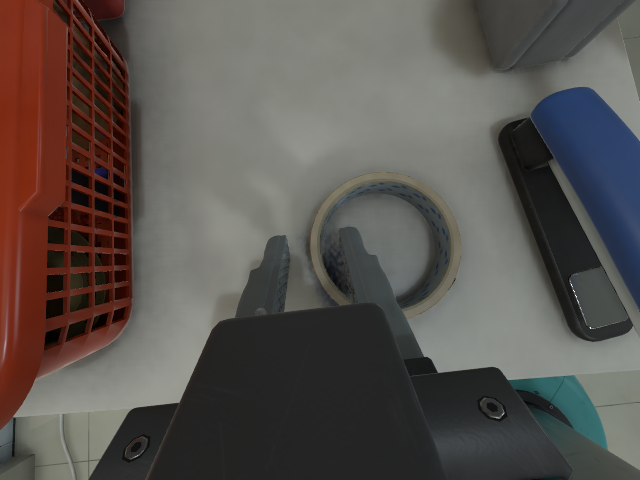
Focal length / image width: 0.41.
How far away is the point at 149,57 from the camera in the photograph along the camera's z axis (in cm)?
21.4

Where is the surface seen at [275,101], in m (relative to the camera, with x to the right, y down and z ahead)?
(-0.033, -0.102, 0.205)

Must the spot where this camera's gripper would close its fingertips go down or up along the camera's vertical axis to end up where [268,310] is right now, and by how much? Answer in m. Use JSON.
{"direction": "down", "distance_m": 0.024}

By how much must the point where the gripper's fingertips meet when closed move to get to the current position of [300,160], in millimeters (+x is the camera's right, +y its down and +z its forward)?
(-10, -59, 29)

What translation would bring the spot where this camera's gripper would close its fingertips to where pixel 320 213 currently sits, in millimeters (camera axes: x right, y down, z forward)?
(4, -18, -1)

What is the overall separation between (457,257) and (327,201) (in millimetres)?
83

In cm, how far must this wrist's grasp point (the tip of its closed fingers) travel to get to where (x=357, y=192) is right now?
4.5

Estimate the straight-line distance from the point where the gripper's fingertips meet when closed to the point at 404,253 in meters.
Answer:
0.06

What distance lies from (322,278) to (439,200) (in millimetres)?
84

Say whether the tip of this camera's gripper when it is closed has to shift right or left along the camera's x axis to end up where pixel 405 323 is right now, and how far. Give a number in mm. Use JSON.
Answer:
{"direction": "right", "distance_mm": 31}

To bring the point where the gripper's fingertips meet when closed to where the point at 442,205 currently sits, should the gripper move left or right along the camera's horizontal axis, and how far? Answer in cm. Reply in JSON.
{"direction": "right", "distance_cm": 7.7}

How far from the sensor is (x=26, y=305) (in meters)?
0.10

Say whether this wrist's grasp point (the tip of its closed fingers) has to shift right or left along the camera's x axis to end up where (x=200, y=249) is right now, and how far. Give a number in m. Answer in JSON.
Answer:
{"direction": "left", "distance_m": 0.079}

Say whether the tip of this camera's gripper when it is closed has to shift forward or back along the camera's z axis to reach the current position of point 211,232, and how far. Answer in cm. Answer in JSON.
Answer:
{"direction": "forward", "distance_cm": 2.4}

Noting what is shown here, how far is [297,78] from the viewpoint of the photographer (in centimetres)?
20.7

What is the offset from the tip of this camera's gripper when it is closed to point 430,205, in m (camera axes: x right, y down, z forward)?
(0.071, -0.023, 0.002)

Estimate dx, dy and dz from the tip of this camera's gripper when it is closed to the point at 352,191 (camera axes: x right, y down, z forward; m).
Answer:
(0.024, -0.033, 0.004)

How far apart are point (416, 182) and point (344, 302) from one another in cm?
8.4

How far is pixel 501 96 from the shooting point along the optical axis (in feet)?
0.66

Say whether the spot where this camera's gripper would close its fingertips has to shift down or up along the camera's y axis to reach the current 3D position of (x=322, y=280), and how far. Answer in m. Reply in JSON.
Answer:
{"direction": "down", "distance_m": 0.021}
